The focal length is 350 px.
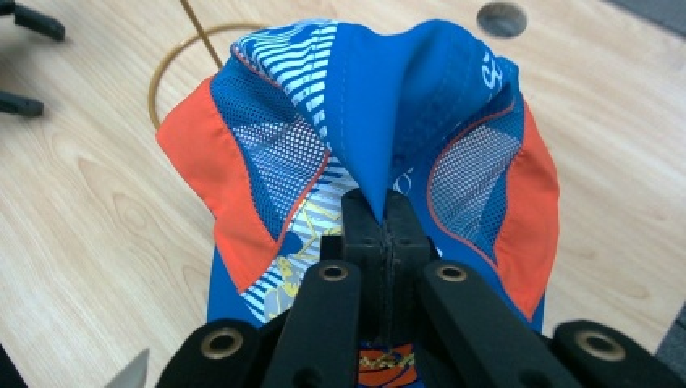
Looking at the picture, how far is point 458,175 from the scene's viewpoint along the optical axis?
0.132 meters

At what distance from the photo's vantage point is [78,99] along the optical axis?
349 mm

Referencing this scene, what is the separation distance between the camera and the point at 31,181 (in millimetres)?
318

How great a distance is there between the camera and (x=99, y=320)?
271mm

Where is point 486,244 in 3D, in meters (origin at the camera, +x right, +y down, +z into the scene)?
(0.055, 0.020, 0.134)

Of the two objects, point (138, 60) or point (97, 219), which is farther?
point (138, 60)

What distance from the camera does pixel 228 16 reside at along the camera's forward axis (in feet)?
1.231

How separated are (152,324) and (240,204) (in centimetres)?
19.0

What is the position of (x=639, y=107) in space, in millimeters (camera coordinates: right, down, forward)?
(264, -77, 310)

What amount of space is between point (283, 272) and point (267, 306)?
14 millimetres

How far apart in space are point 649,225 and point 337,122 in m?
0.301

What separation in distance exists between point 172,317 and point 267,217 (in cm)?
18.9

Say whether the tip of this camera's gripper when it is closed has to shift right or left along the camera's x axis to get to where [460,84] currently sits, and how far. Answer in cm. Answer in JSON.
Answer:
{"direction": "right", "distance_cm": 2.9}

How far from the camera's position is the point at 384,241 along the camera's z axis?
8.5cm

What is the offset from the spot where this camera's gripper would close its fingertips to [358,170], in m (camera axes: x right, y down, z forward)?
(-0.004, -0.013, -0.016)

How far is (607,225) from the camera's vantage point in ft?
0.899

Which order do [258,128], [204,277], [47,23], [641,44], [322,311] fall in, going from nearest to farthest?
[322,311] < [258,128] < [204,277] < [641,44] < [47,23]

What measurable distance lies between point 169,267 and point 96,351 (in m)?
0.078

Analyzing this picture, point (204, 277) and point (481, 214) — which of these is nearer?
point (481, 214)

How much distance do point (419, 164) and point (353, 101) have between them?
0.132 feet

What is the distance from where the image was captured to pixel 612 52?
1.092ft

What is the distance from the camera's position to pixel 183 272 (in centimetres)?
27.9

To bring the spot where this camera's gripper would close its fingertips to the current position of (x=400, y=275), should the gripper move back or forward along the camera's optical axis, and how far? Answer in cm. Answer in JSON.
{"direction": "back", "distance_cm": 3.3}

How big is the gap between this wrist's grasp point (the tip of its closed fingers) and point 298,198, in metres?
0.031

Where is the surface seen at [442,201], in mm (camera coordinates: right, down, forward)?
(37, 3, 132)

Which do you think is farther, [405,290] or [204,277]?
[204,277]

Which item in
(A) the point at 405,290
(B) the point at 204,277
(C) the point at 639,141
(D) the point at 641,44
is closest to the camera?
(A) the point at 405,290
